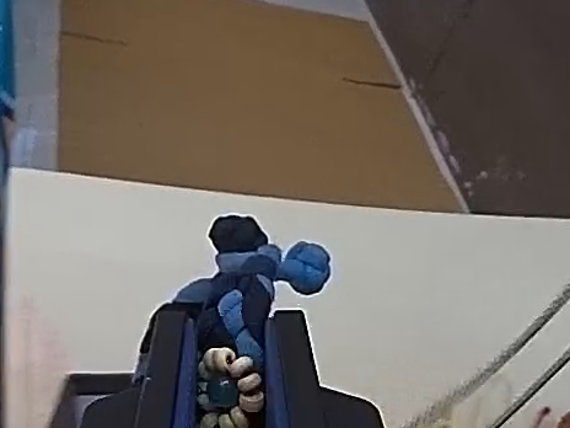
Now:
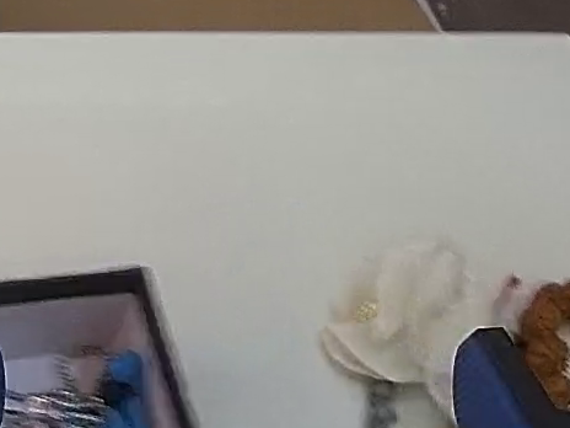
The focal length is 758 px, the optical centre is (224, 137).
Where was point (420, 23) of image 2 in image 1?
[448, 201]
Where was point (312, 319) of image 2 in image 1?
[400, 427]
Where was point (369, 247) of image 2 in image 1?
[440, 377]
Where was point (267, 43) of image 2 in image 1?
[363, 214]
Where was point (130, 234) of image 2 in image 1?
hidden
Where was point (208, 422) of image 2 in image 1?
out of view
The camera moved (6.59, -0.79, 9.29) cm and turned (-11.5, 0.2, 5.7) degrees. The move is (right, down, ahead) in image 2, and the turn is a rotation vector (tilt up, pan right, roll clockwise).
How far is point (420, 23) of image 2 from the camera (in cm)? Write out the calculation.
Match in image 1: (448, 201)
Lens distortion: too large to triangulate
Depth by eye ≈ 117.9 cm
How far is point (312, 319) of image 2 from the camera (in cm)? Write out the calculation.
Match in image 1: (400, 427)
Lens distortion: too large to triangulate
Depth by eye ≈ 29.5 cm
